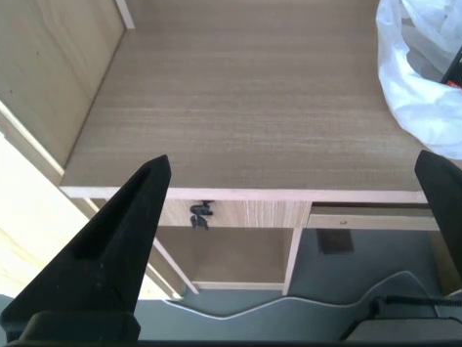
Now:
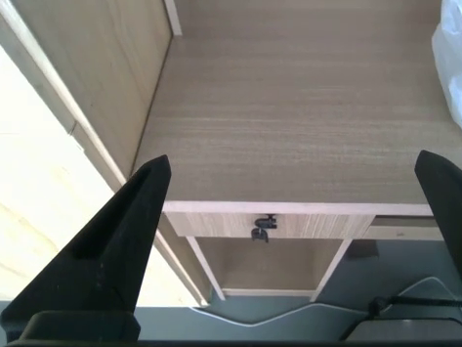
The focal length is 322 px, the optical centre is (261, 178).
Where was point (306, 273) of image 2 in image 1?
[275, 266]
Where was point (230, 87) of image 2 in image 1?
[174, 78]
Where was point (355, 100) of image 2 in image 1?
[295, 90]
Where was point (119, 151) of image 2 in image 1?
[52, 140]
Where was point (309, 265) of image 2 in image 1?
[280, 258]
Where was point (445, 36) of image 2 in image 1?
[378, 26]
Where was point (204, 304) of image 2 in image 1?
[177, 297]
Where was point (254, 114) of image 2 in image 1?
[194, 105]
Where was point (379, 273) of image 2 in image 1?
[352, 267]
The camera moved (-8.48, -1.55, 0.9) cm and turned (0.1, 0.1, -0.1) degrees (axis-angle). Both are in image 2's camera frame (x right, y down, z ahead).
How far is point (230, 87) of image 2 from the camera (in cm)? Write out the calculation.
Same point in image 1: (174, 78)
Lens distortion: small
With the camera's turn undone = (174, 78) rotated by (-0.1, -0.1, 0.1) degrees = (174, 78)
Parallax in x = 174 - 230 = -56 px
Pixels from centre = 174 - 261 = -87 px
Depth = (focal length · move right - pixels from centre · move ahead) / parallax = (322 · (-8.48) - (-87) · 0.9) / (-56) = (-2730.56 - (-78.3)) / (-56) = -2652.26 / (-56) = 47.4 cm
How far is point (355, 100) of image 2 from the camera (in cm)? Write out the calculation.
Same point in image 1: (295, 90)
Lens distortion: small
With the camera's turn undone = (295, 90) rotated by (-0.1, -0.1, 0.1) degrees = (295, 91)
Parallax in x = 295 - 355 = -60 px
Pixels from centre = 295 - 261 = 34 px
Depth = (focal length · move right - pixels from centre · move ahead) / parallax = (322 · (-8.48) - 34 · 0.9) / (-60) = (-2730.56 - 30.6) / (-60) = -2761.16 / (-60) = 46.0 cm
